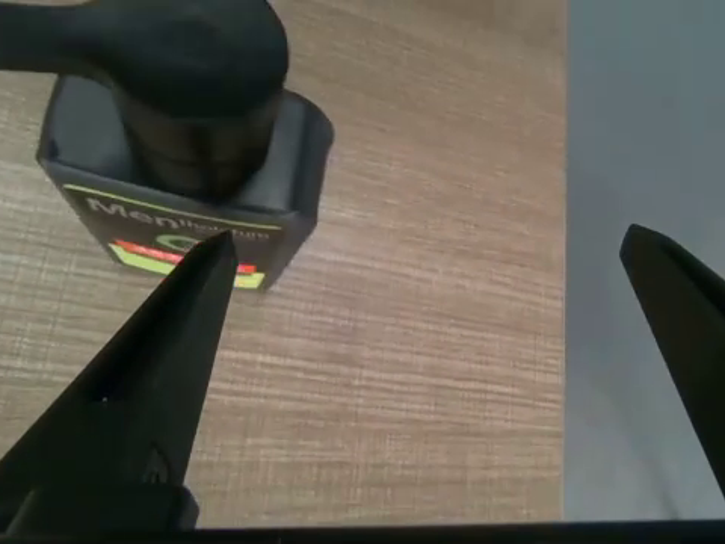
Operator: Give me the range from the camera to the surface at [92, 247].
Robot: 194 millimetres
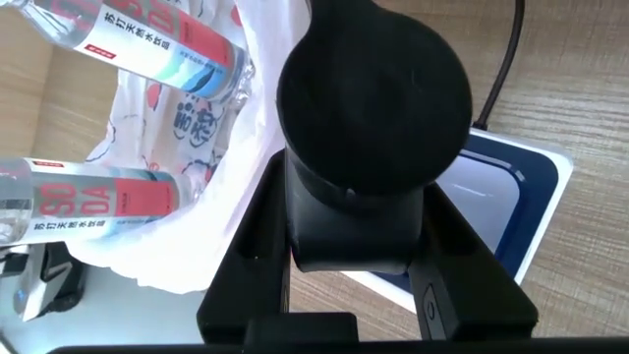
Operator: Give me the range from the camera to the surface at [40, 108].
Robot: 526 millimetres
